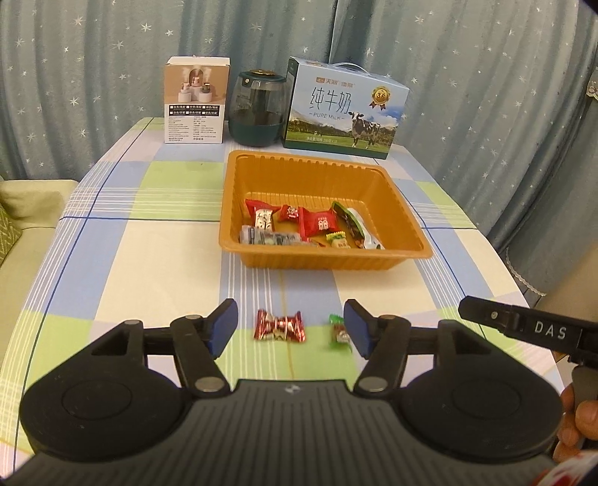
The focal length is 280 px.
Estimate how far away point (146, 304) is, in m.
0.282
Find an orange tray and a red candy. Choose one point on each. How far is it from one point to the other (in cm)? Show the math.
Orange tray: at (279, 179), depth ≈ 45.5 cm
Red candy: at (312, 223), depth ≈ 40.2 cm
Difference across the image ≈ 9.1 cm
Depth difference = 45.5 - 40.2 = 5.3 cm
Straight-line distance = sqrt(difference across the image^2 + depth difference^2) = sqrt(9.1^2 + 5.3^2) = 10.5 cm
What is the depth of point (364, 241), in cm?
39.3
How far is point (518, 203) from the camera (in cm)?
107.4
